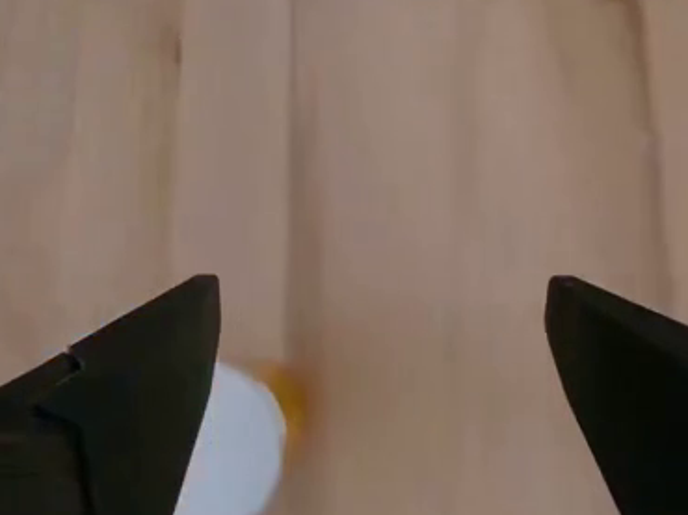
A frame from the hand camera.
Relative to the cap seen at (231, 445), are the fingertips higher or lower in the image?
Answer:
higher
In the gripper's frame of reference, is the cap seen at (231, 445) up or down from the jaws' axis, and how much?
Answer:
down 5.8 cm
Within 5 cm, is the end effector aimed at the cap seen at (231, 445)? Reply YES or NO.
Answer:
NO
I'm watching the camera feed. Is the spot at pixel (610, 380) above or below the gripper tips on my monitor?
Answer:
below
